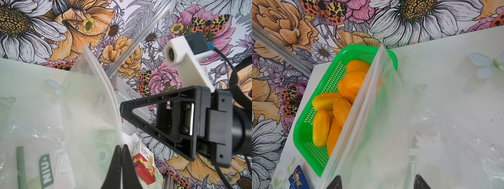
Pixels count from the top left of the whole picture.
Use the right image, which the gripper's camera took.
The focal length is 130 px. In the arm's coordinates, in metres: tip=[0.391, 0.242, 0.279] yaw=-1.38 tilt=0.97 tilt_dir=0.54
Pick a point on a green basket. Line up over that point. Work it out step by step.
Green basket: pixel (300, 132)
Where the gripper would land: (427, 172)
Offset right in the image ≈ -0.382 m
Offset up in the image ≈ 0.110 m
Image right, in the arm's axes = (cos(yaw), sin(yaw)) = (cos(-1.38), sin(-1.38)) = (0.190, -0.982)
Image up, in the arm's axes = (-sin(yaw), cos(yaw)) = (0.982, 0.190)
Move = offset right × image right + offset up × image up = -0.382 × (0.190, -0.982) + 0.110 × (0.982, 0.190) = (0.035, 0.396) m
New position = tip + move = (0.391, 0.242) + (0.035, 0.396) = (0.426, 0.638) m
Distance to move = √(0.035² + 0.396²) = 0.398 m
Lined up already (within 0.02 m)? 0.398 ≥ 0.02, so no
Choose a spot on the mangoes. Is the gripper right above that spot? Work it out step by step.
Mangoes: pixel (347, 85)
Where the gripper would land: (427, 172)
Offset right in the image ≈ -0.185 m
Offset up in the image ≈ 0.220 m
Image right, in the arm's axes = (cos(yaw), sin(yaw)) = (cos(-1.38), sin(-1.38)) = (0.190, -0.982)
Image up, in the arm's axes = (-sin(yaw), cos(yaw)) = (0.982, 0.190)
Move = offset right × image right + offset up × image up = -0.185 × (0.190, -0.982) + 0.220 × (0.982, 0.190) = (0.181, 0.223) m
New position = tip + move = (0.391, 0.242) + (0.181, 0.223) = (0.572, 0.465) m
Distance to move = √(0.181² + 0.223²) = 0.287 m
Lined up (within 0.02 m)? 0.287 ≥ 0.02, so no
